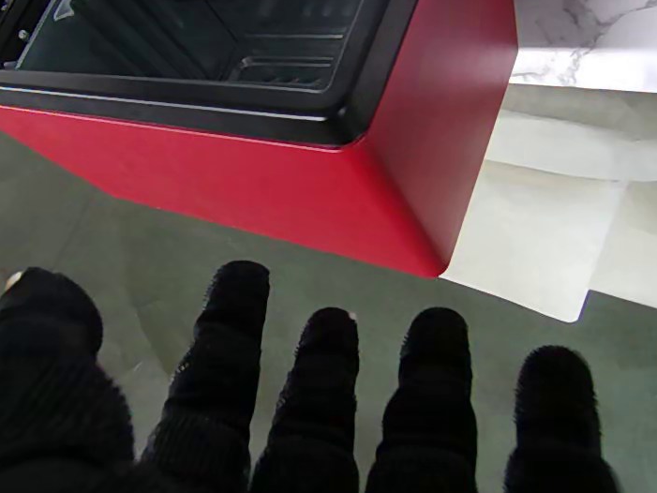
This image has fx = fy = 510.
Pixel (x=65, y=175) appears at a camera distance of 775 millimeters.
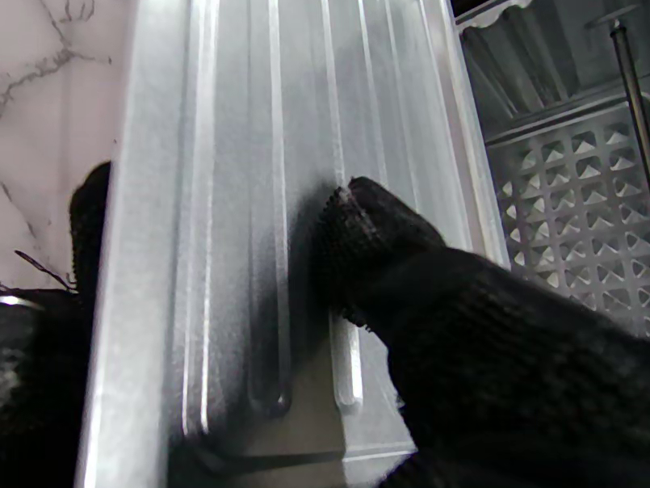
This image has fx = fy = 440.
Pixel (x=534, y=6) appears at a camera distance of 269 millimeters.
